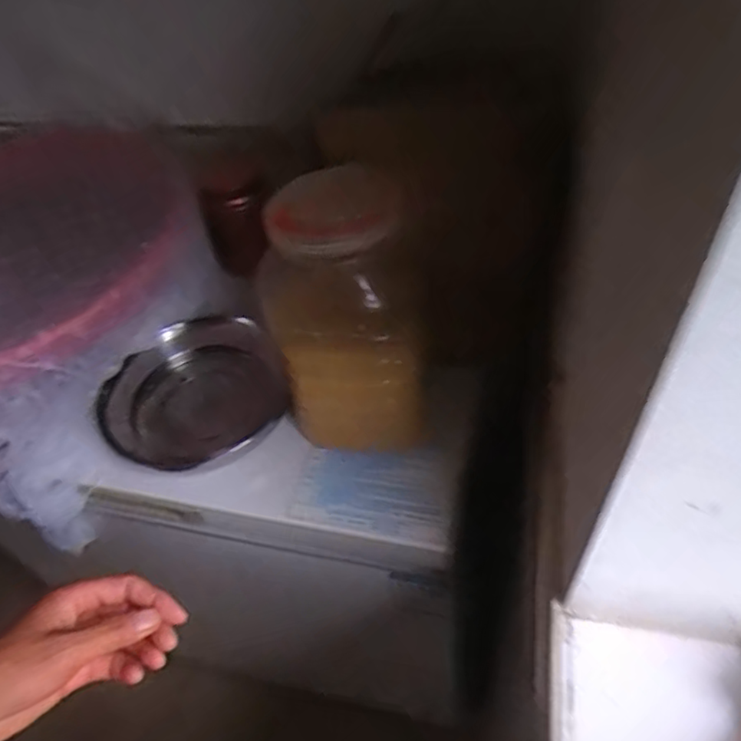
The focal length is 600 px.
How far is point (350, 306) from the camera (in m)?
0.521
